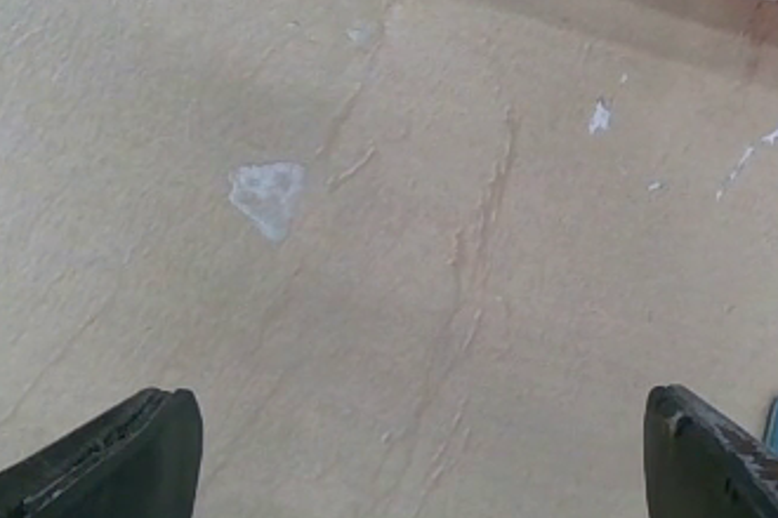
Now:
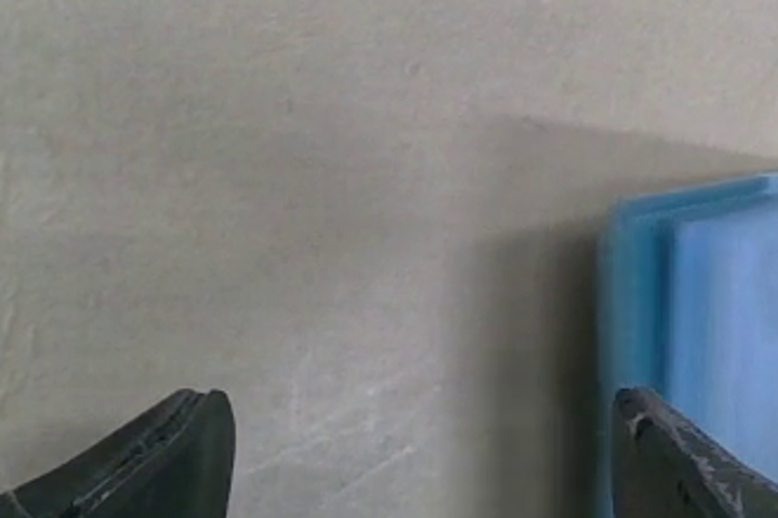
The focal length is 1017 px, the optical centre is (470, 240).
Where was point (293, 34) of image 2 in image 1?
[660, 269]
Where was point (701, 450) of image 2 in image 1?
on the gripper
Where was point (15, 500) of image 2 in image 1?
on the gripper
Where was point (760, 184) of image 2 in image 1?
out of view
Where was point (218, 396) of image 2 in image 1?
on the gripper
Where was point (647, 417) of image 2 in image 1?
on the gripper
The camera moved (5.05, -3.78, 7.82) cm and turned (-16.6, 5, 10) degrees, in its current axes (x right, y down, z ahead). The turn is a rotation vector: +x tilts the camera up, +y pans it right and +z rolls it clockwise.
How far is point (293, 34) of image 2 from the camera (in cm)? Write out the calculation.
Same point in image 1: (660, 269)
Lens distortion: small
Corrected for the turn = (660, 269) rotated by (16.6, -5, -10) degrees = (551, -56)
Disparity in x = 551 - 293 = 258 px
Pixels from centre = 551 - 470 = 81 px
Depth = (focal length · move right - pixels from centre · move ahead) / disparity = (1017 · 5.05 - 81 · 7.82) / 258 = (5135.85 - 633.42) / 258 = 4502.43 / 258 = 17.5 cm
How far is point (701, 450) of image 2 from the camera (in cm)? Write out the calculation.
Same point in image 1: it moves with the camera, so can't triangulate
Estimated depth ≈ 11.4 cm
